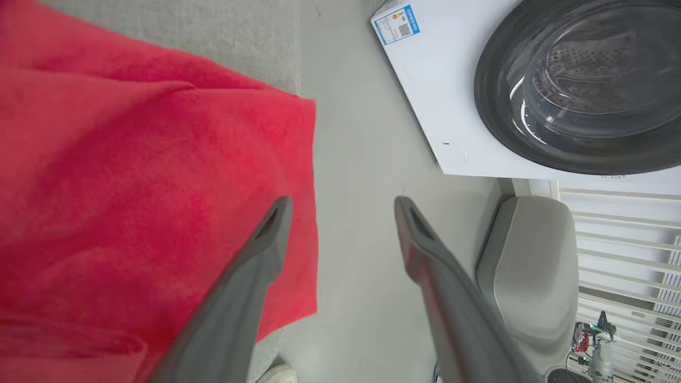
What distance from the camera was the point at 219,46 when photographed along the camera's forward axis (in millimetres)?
128

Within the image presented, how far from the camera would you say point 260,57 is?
0.482 feet

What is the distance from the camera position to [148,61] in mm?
98

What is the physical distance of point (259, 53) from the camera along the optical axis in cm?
14.6

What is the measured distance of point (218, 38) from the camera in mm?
127

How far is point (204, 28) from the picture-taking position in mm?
122

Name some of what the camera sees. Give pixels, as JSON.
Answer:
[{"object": "pale grey floor", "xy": [362, 160]}]

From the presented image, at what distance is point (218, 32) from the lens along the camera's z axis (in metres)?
0.127
